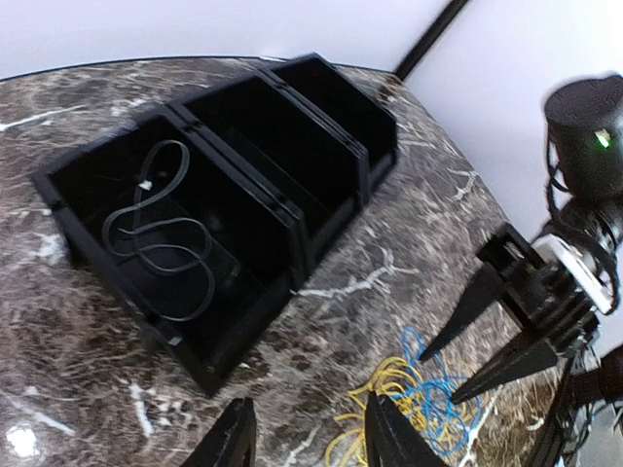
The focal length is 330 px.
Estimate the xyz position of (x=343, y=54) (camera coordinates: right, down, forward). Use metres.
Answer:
(0.081, -0.364, 0.608)

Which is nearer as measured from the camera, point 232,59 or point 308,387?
point 308,387

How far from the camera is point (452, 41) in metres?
0.63

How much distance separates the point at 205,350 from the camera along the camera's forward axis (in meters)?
0.23

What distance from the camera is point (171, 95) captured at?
1.155 feet

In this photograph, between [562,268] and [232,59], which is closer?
[562,268]

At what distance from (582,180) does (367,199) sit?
0.22 meters

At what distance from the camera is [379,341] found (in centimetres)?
30.7

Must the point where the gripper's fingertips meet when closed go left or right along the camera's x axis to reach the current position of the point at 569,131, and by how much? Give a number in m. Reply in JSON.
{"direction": "right", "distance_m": 0.148}

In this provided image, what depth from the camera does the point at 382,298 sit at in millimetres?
337

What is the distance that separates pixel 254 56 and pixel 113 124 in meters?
0.30

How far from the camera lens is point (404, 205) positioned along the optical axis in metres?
0.44

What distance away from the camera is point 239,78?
0.961ft

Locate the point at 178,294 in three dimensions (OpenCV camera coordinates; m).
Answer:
(-0.097, 0.046, 0.245)

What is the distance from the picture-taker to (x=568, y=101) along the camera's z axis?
148 millimetres

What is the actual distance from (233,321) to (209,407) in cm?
7.0

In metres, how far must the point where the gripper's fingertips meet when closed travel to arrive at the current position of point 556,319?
0.10

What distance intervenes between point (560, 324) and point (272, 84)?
12.11 inches

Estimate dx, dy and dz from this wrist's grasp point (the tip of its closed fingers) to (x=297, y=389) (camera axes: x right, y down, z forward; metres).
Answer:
(-0.007, 0.070, 0.156)

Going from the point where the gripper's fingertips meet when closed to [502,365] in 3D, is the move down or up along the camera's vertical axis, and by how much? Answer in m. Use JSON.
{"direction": "down", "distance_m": 0.026}

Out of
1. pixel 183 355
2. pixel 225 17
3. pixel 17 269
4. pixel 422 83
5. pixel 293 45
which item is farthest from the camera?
pixel 422 83

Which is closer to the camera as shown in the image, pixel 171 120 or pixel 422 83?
pixel 171 120

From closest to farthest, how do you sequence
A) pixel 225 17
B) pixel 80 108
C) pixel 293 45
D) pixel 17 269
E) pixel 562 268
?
1. pixel 562 268
2. pixel 17 269
3. pixel 80 108
4. pixel 225 17
5. pixel 293 45

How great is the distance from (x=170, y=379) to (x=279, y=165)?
242mm

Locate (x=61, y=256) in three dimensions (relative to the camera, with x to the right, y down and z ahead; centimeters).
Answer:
(-18.9, 1.7, 21.5)

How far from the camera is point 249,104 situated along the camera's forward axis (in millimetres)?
331

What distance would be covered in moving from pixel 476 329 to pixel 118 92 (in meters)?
0.52
